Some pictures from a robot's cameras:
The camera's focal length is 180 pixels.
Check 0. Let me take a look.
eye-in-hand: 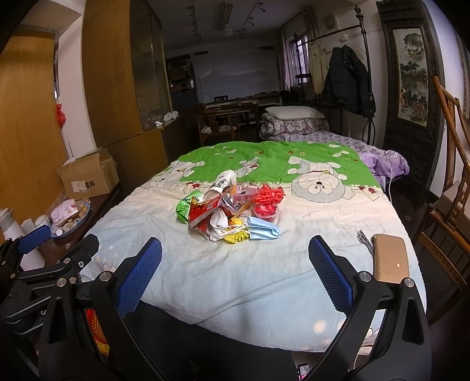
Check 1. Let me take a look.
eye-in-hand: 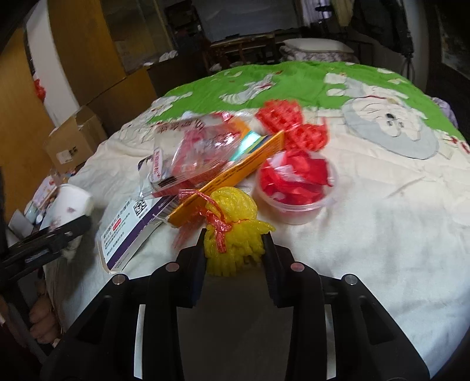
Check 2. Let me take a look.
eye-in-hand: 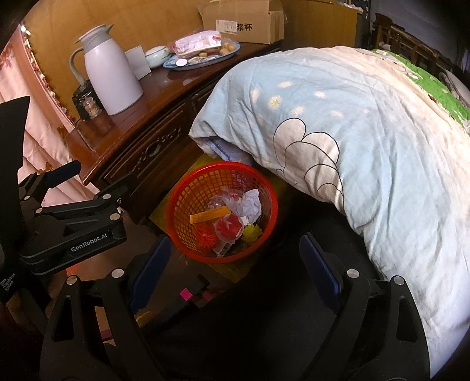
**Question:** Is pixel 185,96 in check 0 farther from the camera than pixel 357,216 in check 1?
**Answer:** Yes.

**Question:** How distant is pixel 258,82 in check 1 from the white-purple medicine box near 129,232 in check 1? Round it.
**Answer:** About 0.40 meters.

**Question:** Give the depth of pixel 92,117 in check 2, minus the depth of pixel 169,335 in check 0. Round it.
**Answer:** 0.24 meters.

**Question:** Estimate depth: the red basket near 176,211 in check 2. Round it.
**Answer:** About 0.36 meters.

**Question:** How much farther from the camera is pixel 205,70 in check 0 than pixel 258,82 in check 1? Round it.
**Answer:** 2.94 meters.

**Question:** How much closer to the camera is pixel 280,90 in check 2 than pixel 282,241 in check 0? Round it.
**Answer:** 0.14 meters.

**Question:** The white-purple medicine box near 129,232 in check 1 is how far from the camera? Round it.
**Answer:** About 0.12 meters.

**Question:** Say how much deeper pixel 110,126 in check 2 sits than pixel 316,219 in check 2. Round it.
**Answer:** About 0.21 meters.

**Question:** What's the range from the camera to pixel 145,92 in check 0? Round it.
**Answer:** About 1.06 meters.

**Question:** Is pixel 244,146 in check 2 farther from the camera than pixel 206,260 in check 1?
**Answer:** Yes.

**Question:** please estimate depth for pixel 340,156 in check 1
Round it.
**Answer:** About 0.15 meters.

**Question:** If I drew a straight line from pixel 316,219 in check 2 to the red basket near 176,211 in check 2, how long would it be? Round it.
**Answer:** About 0.27 meters.

